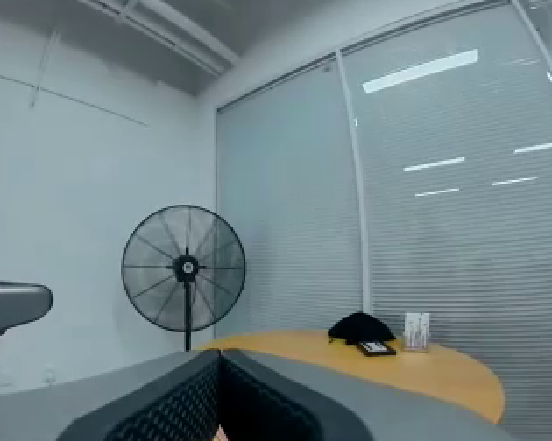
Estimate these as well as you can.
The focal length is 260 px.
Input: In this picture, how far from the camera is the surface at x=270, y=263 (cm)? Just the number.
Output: 160.5
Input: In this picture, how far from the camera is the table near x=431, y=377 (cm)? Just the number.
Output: 65.3
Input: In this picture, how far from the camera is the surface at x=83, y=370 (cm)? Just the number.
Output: 114.1
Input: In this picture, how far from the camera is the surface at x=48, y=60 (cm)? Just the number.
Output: 114.3
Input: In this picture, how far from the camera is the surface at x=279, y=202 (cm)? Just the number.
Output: 162.3
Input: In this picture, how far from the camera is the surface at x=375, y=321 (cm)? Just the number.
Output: 110.4
